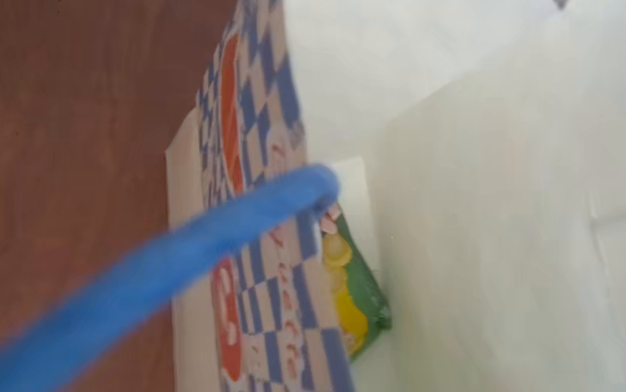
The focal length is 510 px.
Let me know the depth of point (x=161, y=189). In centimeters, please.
34.6 cm
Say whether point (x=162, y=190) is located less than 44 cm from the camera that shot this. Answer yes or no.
yes
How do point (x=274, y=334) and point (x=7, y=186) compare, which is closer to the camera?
point (x=274, y=334)
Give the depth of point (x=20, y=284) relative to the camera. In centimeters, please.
30.8 cm
